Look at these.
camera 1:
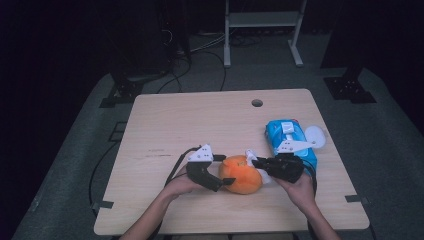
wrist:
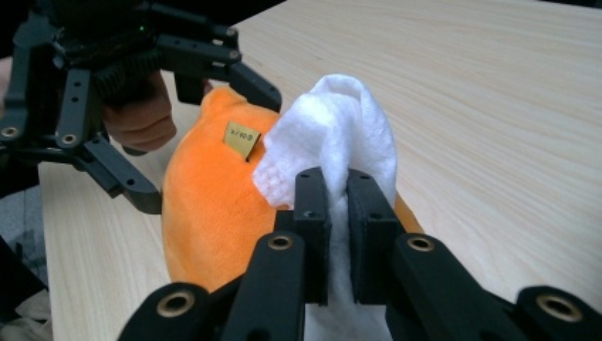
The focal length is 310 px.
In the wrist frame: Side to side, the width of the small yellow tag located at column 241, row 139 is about 1.0 cm.
